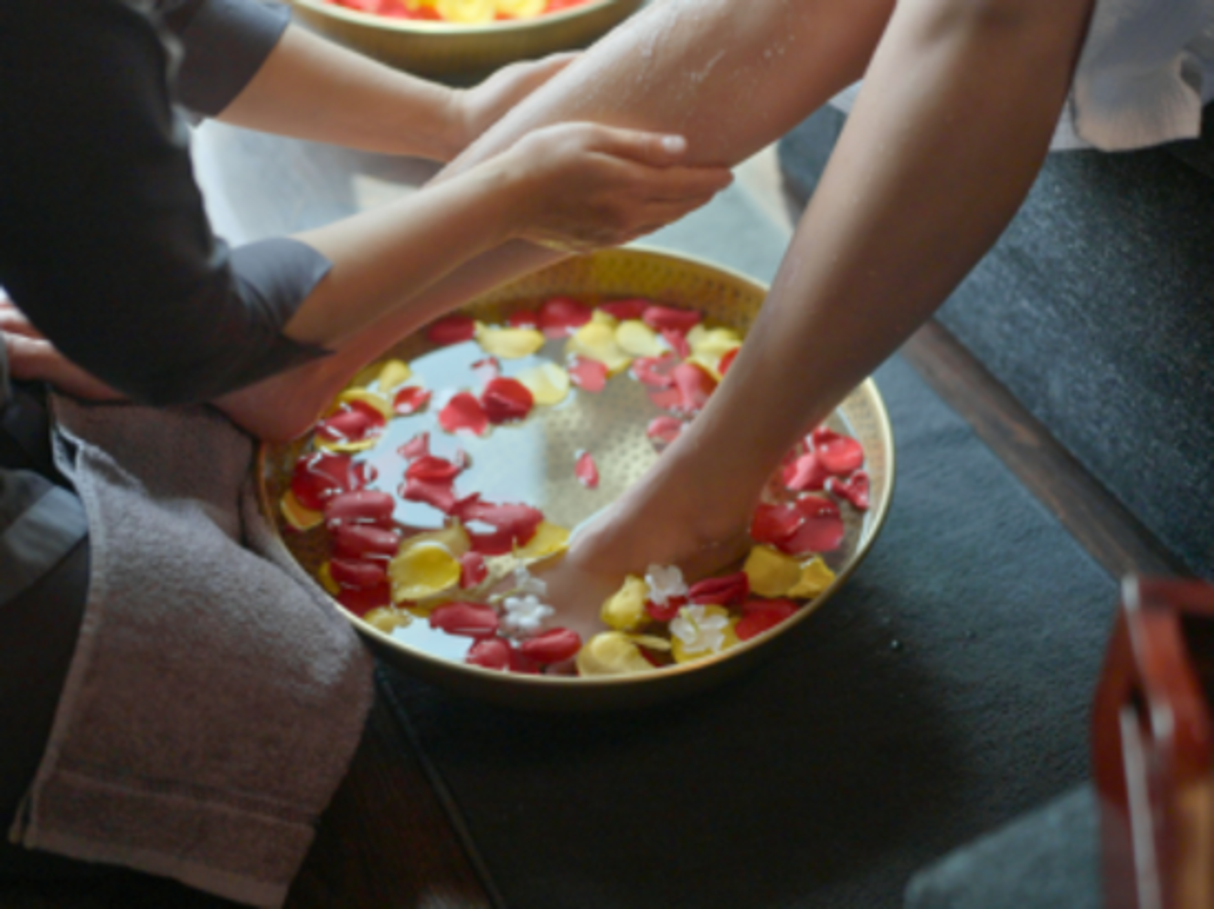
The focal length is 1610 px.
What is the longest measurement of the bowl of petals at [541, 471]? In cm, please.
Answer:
41.7 centimetres.
